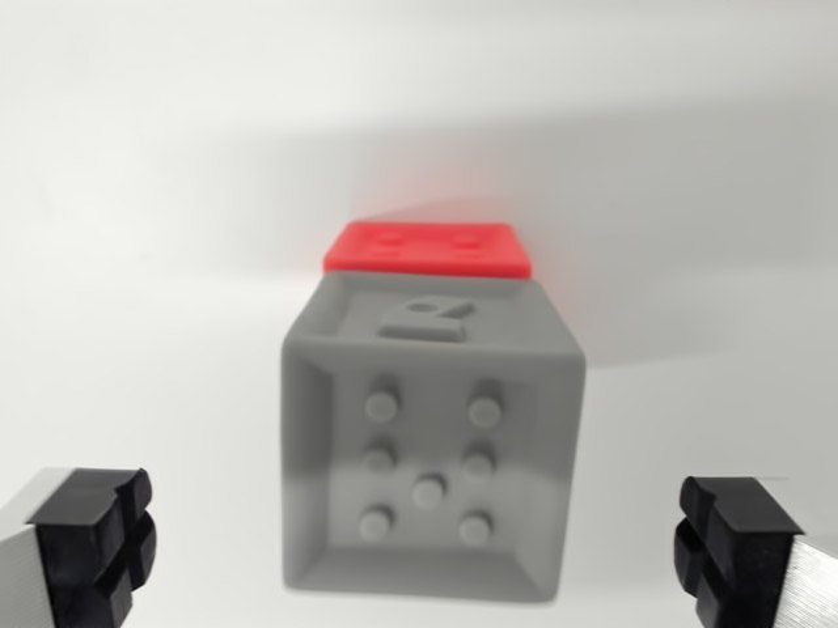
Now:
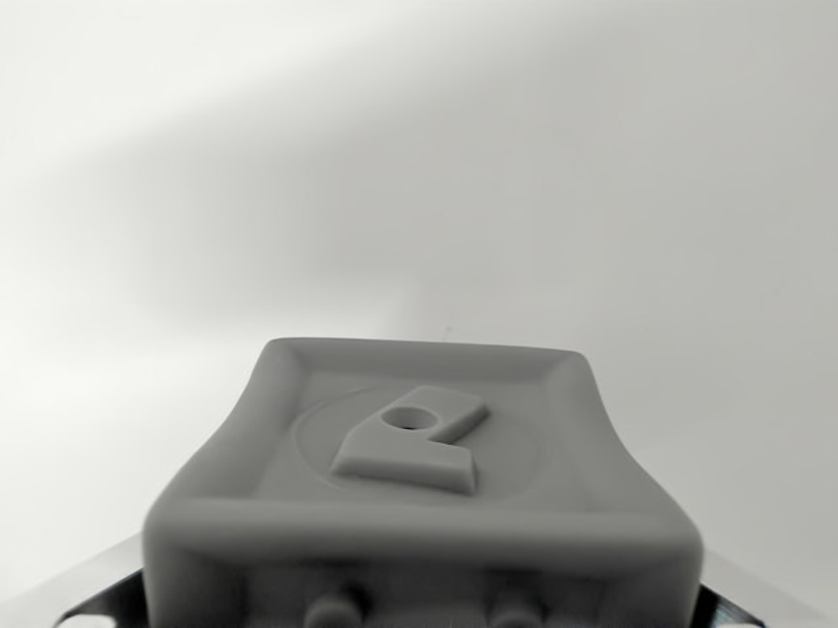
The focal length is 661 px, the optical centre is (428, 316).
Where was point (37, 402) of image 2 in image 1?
[724, 201]
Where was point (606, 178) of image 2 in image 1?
out of view
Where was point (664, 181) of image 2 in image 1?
out of view
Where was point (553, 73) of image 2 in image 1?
out of view
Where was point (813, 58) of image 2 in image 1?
out of view
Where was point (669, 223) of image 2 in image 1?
out of view
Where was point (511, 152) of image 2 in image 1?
out of view
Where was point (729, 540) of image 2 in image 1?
out of view
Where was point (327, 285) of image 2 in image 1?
out of view
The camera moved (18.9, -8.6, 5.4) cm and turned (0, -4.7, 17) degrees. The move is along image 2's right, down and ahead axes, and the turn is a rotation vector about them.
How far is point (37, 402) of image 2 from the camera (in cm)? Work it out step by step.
Match in image 1: (724, 201)
Lens distortion: small
Without the rotation = (724, 201) rotated by (0, 4.7, -17) degrees = (742, 104)
Shift in x = 742 - 37 = 705 px
Pixels from centre = 742 - 428 = 314 px
Depth = (focal length * move right - pixels from centre * move ahead) / shift = (661 * 18.9 - 314 * 5.4) / 705 = (12492.9 - 1695.6) / 705 = 10797.3 / 705 = 15.3 cm
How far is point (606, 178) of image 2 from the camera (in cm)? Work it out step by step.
Match in image 1: out of view, so can't triangulate
Depth ≈ 14.0 cm
